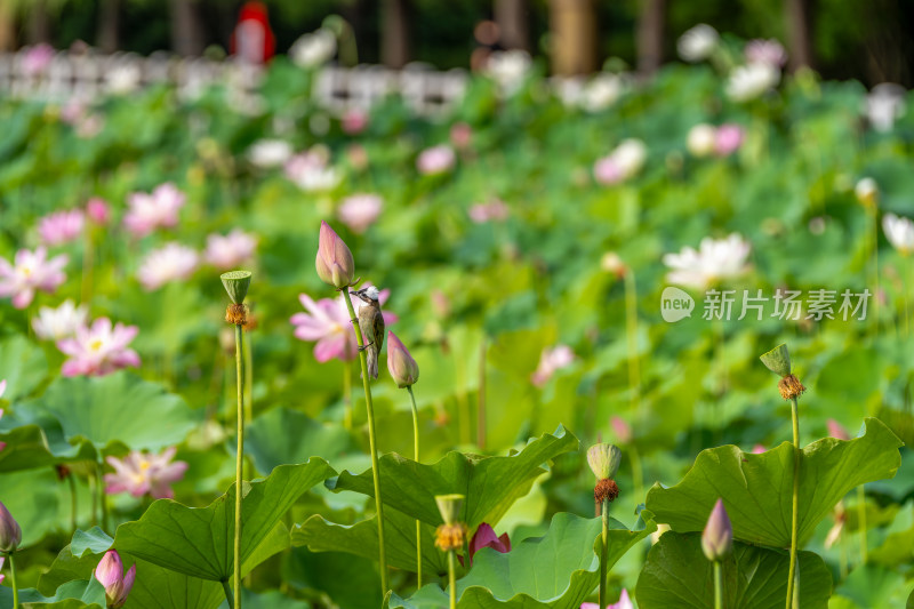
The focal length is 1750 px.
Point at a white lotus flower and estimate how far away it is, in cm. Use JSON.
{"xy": [708, 262], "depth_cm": 404.1}
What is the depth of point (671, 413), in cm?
374.8
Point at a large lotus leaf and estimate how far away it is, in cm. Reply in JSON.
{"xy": [535, 569], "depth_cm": 244.9}
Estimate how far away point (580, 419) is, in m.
3.856
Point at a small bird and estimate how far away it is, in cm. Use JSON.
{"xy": [370, 326], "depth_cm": 240.2}
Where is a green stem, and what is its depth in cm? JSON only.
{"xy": [370, 439], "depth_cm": 236.9}
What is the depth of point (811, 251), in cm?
526.2
